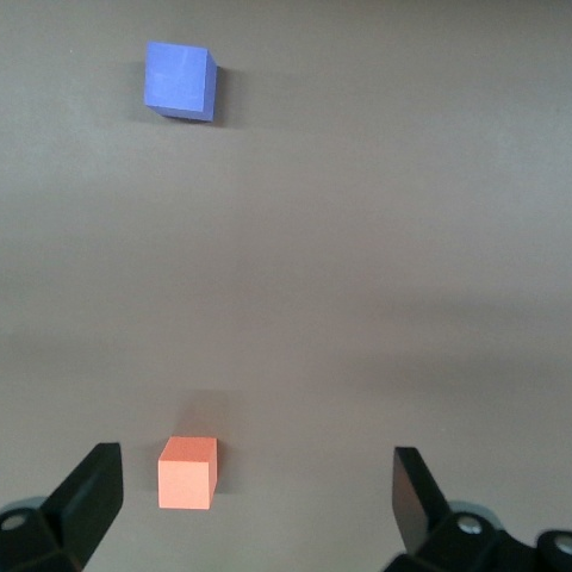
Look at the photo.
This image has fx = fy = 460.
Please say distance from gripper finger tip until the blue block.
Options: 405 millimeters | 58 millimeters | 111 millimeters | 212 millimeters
405 millimeters
